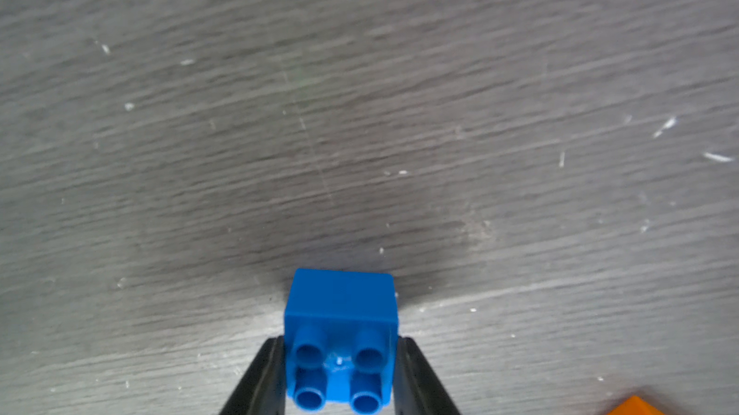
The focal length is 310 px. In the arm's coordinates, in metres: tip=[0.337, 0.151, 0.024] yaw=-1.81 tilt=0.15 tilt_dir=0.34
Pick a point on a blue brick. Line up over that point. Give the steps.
Blue brick: at (341, 314)
Going straight down, the gripper lands at: (351, 351)
Offset right in the picture ≈ -0.002 m
Offset up in the picture ≈ 0.017 m
Picture right, in the arm's axes = (cos(yaw), sin(yaw)) = (cos(-1.81), sin(-1.81)) = (-0.237, -0.972)
Picture up, in the arm's axes = (-sin(yaw), cos(yaw)) = (0.972, -0.237)
Move = offset right · picture right + offset up · picture up = -0.002 · (-0.237, -0.972) + 0.017 · (0.972, -0.237) = (0.017, -0.002) m
Goal = tip + move = (0.337, 0.151) + (0.017, -0.002) = (0.354, 0.149) m
Length of the move = √(0.017² + (-0.002)²) = 0.017 m
Lined up before moving (within 0.02 m)? 0.017 < 0.02, so yes
